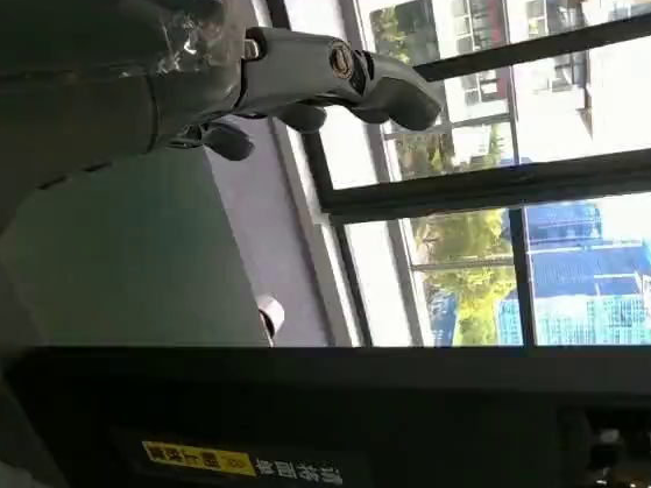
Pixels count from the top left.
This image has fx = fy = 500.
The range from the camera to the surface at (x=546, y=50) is 191 cm.
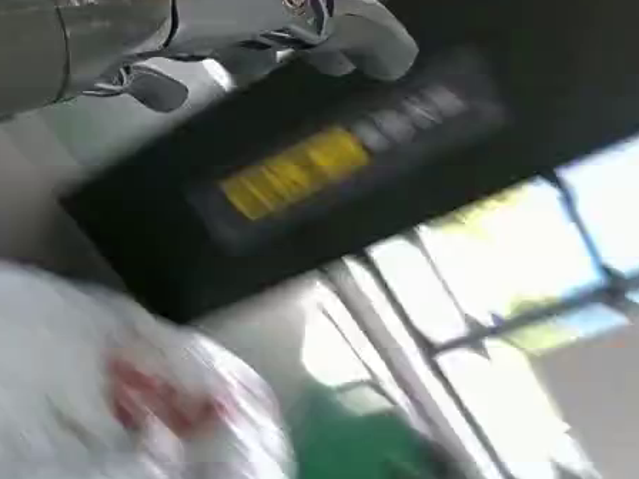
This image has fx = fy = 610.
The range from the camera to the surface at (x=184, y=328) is 47 cm.
